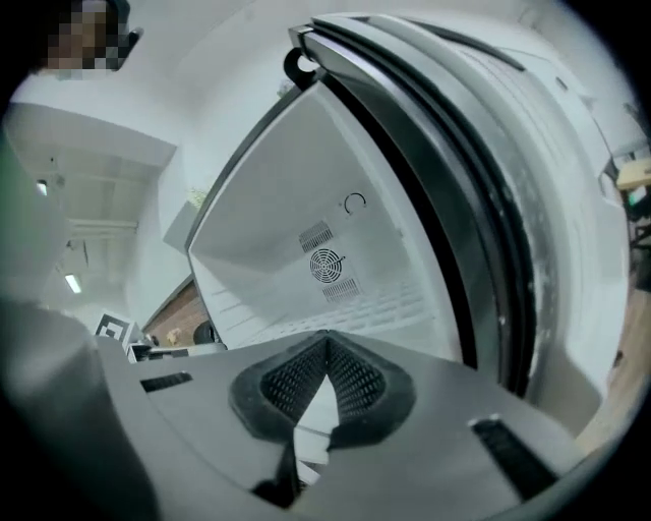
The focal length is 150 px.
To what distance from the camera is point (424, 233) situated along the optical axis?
83mm

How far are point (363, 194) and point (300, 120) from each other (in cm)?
18.8

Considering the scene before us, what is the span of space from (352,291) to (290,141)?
291 mm

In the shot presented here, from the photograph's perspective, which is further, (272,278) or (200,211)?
(272,278)

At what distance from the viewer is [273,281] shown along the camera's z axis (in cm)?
41.2

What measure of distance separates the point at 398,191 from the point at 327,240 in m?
0.253

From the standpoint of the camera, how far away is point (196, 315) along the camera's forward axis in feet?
3.557

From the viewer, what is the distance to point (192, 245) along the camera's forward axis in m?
0.247

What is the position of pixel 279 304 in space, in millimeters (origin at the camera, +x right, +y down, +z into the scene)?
(-126, 125, 395)

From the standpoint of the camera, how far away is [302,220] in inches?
13.71

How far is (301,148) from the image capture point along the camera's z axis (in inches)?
6.20

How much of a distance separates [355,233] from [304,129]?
0.683ft

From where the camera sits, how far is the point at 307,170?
0.202 meters

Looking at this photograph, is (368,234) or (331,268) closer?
(368,234)

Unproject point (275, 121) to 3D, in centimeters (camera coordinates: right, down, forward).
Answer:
(-5.0, -13.4, 11.6)

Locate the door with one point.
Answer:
(509, 184)

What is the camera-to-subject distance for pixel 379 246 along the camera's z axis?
28.7cm

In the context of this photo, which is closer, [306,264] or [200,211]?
[200,211]
